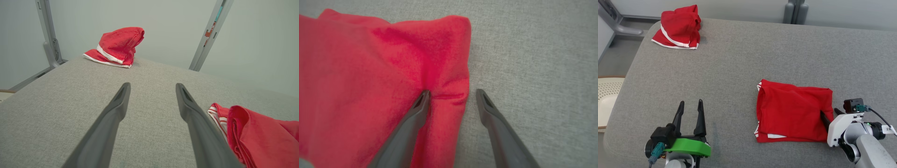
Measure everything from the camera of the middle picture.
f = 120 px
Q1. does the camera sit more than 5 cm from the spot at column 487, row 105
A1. Yes.

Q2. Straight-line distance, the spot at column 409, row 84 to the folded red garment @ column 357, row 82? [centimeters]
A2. 5.0 cm.

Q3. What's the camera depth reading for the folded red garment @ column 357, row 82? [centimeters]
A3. 10.8 cm.

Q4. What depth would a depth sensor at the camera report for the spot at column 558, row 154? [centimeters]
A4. 8.1 cm.

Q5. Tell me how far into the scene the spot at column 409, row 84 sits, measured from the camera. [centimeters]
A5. 10.7 cm.

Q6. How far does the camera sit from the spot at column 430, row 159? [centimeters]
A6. 8.3 cm.

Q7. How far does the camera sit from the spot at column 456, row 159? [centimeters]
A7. 8.9 cm.

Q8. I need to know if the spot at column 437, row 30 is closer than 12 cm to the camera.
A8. Yes.

